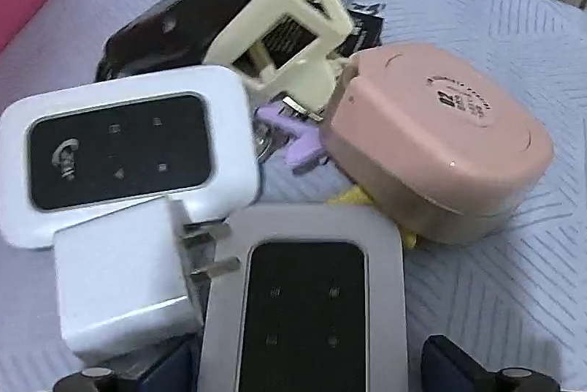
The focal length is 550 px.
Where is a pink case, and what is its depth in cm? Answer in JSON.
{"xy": [443, 150], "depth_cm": 14.4}
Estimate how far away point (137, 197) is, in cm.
16.1
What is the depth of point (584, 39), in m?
0.24
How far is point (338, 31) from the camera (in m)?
0.18
